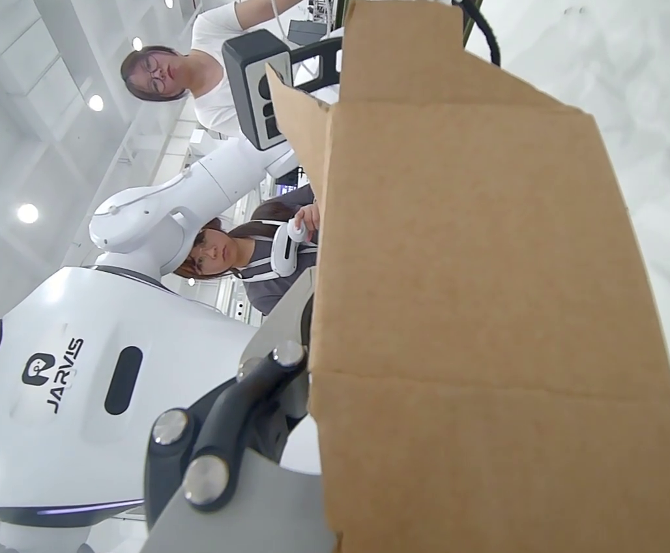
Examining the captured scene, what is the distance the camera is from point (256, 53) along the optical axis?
168mm

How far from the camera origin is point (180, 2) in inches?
213.75

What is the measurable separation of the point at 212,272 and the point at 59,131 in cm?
501.2

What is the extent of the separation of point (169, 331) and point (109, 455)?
0.446ft

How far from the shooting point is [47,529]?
0.982 ft

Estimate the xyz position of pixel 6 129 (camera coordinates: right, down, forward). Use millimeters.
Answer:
(-3954, -1759, 3345)

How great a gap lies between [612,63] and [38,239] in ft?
18.046

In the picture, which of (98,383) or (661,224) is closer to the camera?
(661,224)

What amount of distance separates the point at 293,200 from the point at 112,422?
2.551ft

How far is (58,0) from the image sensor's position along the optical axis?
134.24 inches

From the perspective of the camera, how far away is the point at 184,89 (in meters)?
0.991

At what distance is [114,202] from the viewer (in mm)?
457

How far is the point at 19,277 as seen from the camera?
3617 millimetres

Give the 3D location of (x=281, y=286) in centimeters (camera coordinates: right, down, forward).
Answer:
(-17.2, 3.2, 96.6)

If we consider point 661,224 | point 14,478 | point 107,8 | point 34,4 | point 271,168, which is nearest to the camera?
point 661,224

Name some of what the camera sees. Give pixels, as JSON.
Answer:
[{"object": "brown card", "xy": [481, 259]}]

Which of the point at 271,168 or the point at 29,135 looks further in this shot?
the point at 29,135

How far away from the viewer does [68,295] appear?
0.348 metres
